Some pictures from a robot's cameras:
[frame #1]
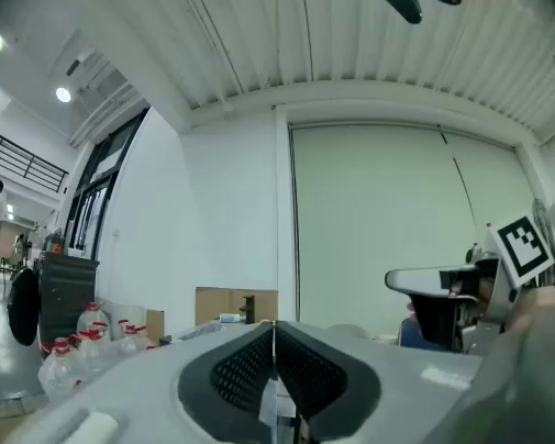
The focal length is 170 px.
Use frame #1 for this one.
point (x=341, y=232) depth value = 1.24 meters
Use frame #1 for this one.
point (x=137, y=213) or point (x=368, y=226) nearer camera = Point (x=368, y=226)
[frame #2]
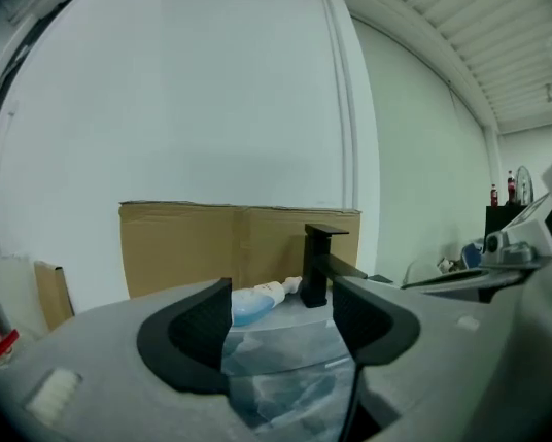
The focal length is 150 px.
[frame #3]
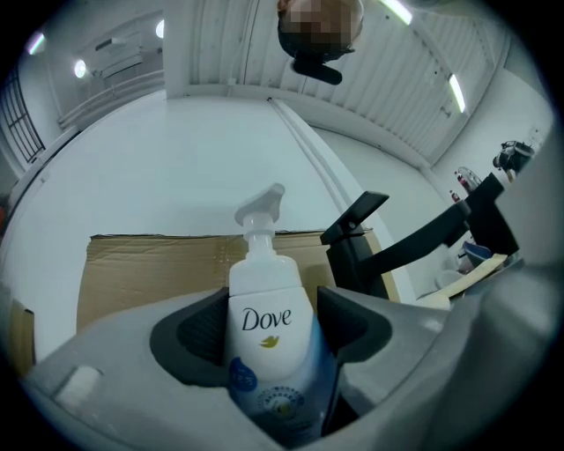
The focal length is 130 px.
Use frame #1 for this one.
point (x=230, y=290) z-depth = 1.02 meters
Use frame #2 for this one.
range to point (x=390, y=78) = 0.61 meters
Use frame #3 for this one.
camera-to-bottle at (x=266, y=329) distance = 0.06 meters
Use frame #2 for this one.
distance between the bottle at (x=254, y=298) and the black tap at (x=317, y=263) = 0.13 meters
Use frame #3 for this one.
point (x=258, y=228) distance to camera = 0.09 meters
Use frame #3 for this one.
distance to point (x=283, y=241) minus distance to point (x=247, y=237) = 0.12 meters
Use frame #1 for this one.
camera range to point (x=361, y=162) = 1.41 meters
